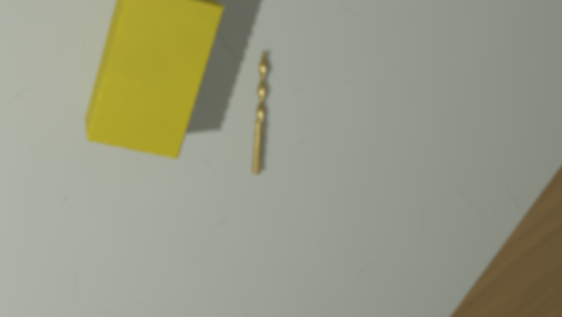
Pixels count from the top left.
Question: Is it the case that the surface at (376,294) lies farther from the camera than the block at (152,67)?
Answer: yes

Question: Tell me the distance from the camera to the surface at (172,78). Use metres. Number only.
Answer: 0.35

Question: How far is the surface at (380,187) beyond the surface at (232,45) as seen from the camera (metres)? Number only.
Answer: 0.07

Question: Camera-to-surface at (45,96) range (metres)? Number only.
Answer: 0.37

